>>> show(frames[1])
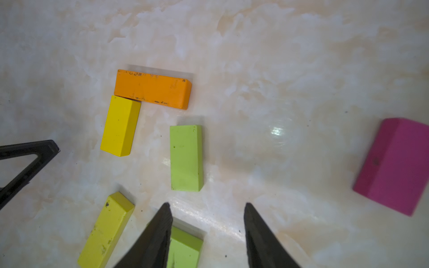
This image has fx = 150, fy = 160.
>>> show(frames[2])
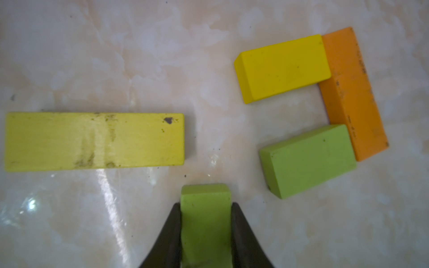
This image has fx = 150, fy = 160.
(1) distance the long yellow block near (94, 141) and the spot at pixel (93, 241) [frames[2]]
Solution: 0.059 meters
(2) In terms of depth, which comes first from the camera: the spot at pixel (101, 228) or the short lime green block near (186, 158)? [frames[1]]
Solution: the short lime green block near (186, 158)
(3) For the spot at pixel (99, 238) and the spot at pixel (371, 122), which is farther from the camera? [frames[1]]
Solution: the spot at pixel (99, 238)
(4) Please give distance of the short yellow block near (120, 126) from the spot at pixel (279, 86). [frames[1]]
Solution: 0.168 meters
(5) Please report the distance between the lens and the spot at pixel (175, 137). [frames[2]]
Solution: 0.086 meters
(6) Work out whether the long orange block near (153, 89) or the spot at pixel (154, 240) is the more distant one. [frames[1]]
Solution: the long orange block near (153, 89)
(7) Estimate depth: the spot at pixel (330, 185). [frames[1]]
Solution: 0.129 meters
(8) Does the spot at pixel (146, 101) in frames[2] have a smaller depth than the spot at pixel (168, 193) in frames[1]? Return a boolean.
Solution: true
